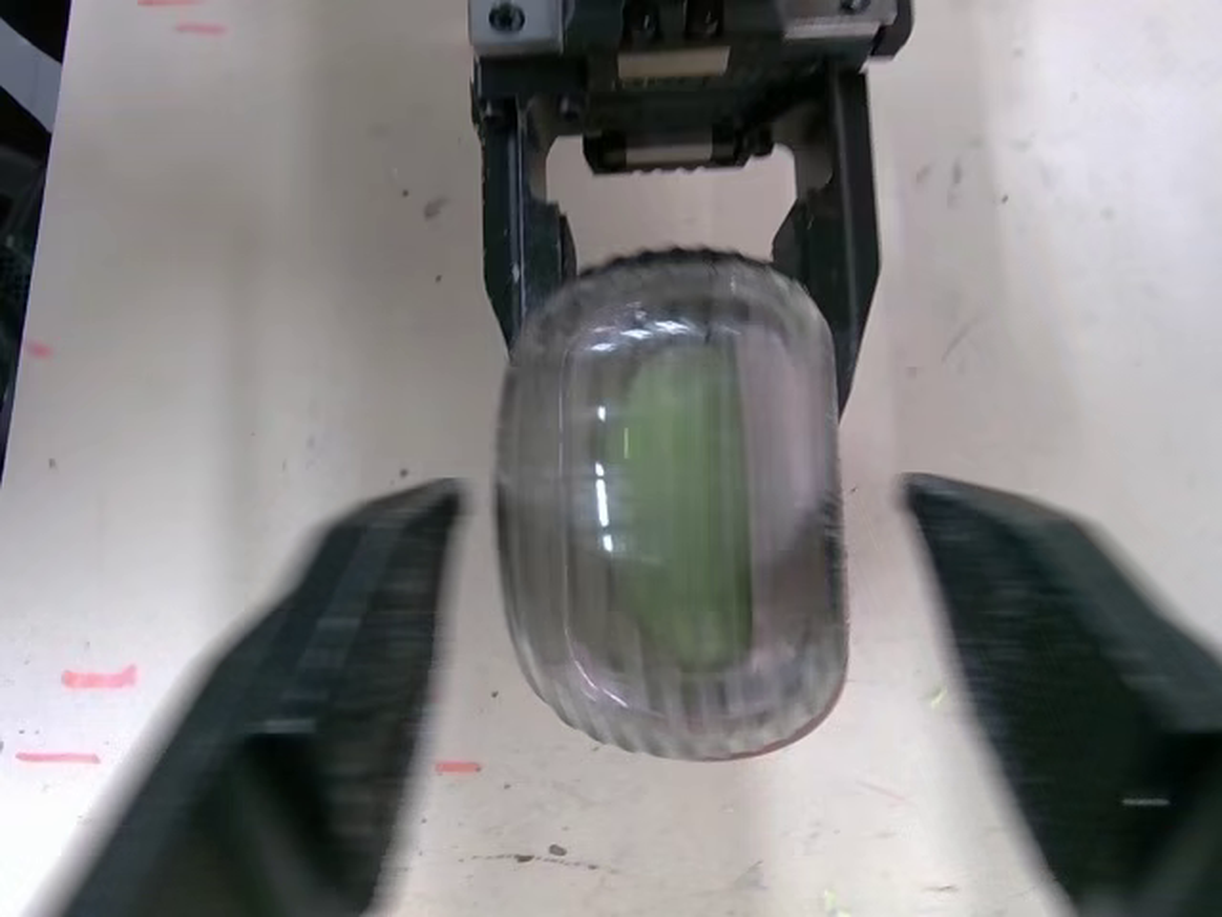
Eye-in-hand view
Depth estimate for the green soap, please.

9.1 cm

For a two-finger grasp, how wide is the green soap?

1.4 cm

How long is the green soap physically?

3.9 cm

